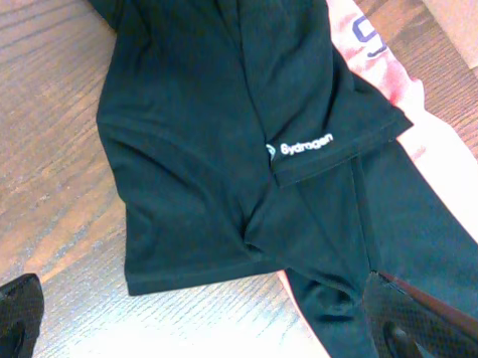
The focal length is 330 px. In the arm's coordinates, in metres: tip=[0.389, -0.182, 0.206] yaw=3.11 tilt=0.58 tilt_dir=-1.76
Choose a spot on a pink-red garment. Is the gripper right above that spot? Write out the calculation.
Pink-red garment: pixel (477, 201)
Going straight down, the gripper lands at: (178, 249)
Offset right in the picture ≈ 0.307 m
Offset up in the picture ≈ 0.047 m
Picture right, in the arm's axes = (cos(yaw), sin(yaw)) = (cos(3.11), sin(3.11)) = (-1.000, 0.032)
Picture up, in the arm's axes = (-sin(yaw), cos(yaw)) = (-0.032, -1.000)
Move = offset right × picture right + offset up × picture up = 0.307 × (-1.000, 0.032) + 0.047 × (-0.032, -1.000) = (-0.309, -0.037) m
Target = tip + move = (0.389, -0.182) + (-0.309, -0.037) = (0.080, -0.219) m
Length of the move = √((-0.309)² + (-0.037)²) = 0.311 m
Lined up (within 0.02 m)? 0.311 ≥ 0.02, so no
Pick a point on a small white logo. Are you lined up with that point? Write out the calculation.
Small white logo: pixel (302, 146)
Going straight down, the gripper lands at: (178, 249)
Offset right in the picture ≈ 0.112 m
Offset up in the picture ≈ 0.095 m
Picture right, in the arm's axes = (cos(yaw), sin(yaw)) = (cos(3.11), sin(3.11)) = (-1.000, 0.032)
Picture up, in the arm's axes = (-sin(yaw), cos(yaw)) = (-0.032, -1.000)
Move = offset right × picture right + offset up × picture up = 0.112 × (-1.000, 0.032) + 0.095 × (-0.032, -1.000) = (-0.115, -0.091) m
Target = tip + move = (0.389, -0.182) + (-0.115, -0.091) = (0.274, -0.273) m
Length of the move = √((-0.115)² + (-0.091)²) = 0.147 m
Lined up (within 0.02 m)? 0.147 ≥ 0.02, so no
